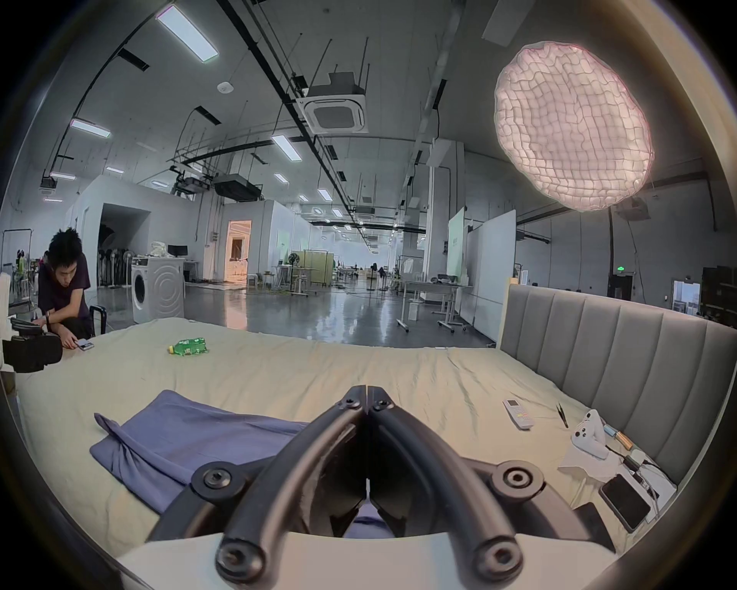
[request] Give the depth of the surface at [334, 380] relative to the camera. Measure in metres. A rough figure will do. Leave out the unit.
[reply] 0.7
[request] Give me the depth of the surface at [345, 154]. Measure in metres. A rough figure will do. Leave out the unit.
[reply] 6.3
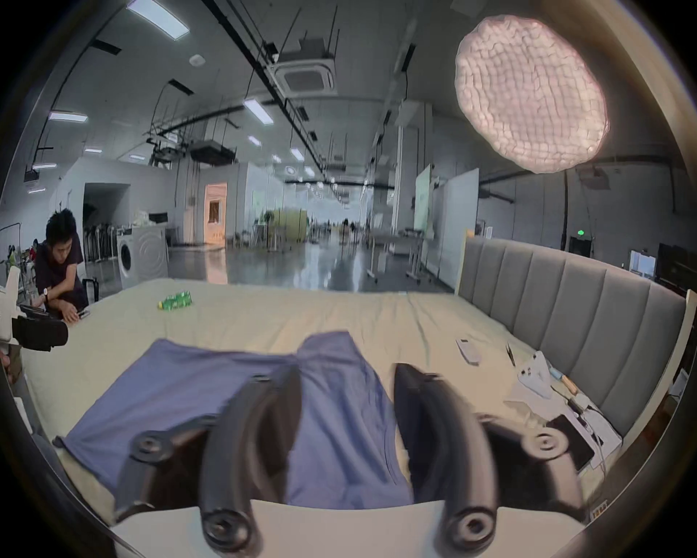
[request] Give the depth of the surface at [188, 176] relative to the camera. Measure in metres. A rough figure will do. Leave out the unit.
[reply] 5.3
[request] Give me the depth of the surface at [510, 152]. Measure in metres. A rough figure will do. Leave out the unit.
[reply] 0.8
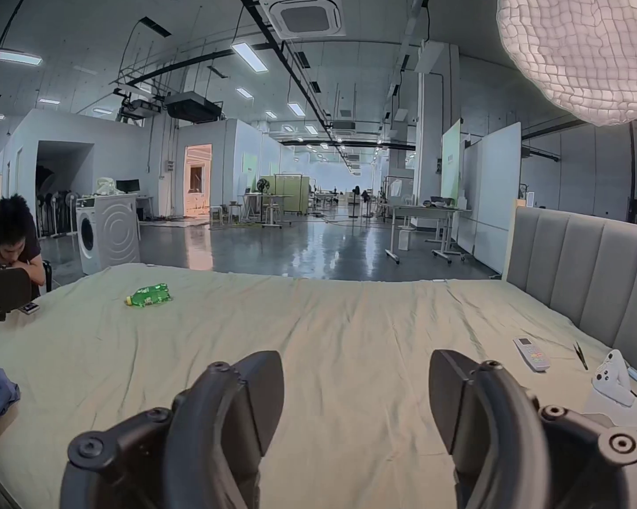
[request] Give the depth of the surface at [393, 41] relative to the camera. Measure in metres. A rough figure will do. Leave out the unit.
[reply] 4.5
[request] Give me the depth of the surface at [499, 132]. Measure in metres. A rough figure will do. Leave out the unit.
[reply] 2.2
